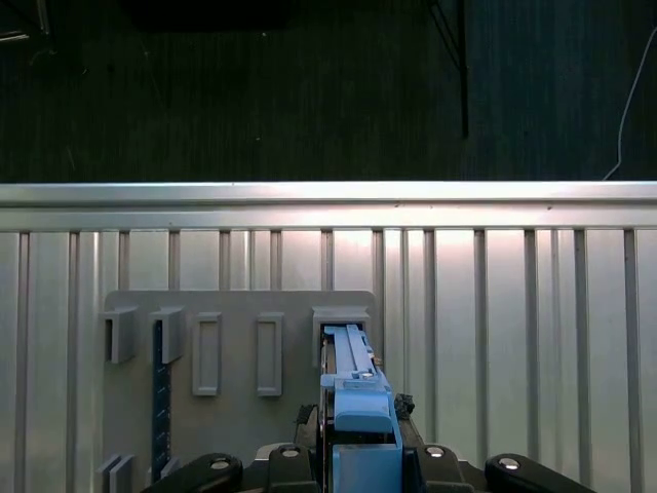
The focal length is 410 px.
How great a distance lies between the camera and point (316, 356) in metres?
0.29

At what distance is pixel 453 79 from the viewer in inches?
45.35

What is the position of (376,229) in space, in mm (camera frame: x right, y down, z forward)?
(37, -17, 318)

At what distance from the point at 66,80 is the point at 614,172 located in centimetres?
158.6

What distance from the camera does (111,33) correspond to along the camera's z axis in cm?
114.3

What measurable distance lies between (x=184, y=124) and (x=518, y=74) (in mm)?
968

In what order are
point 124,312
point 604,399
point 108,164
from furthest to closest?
point 108,164
point 604,399
point 124,312

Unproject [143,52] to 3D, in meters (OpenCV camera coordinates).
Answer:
(-0.527, -0.563, 1.142)

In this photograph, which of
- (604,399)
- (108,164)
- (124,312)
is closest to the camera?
(124,312)

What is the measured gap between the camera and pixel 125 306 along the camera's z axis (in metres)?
0.30

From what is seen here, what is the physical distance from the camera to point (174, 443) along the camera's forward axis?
0.986ft

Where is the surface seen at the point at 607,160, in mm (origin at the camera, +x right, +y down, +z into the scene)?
(799, -259, 1152)

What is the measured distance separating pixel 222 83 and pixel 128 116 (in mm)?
280

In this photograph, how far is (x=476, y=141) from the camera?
3.759 feet

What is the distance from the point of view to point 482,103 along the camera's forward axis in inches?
45.39

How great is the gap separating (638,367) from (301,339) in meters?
0.26

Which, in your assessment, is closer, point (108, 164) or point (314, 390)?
point (314, 390)

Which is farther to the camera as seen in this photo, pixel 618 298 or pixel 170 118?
pixel 170 118

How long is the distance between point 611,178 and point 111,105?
143.9cm

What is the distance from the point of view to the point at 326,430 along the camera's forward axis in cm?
13.3

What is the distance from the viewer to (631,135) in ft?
3.80

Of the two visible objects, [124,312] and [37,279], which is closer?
[124,312]

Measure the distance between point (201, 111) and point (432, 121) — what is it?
652 mm
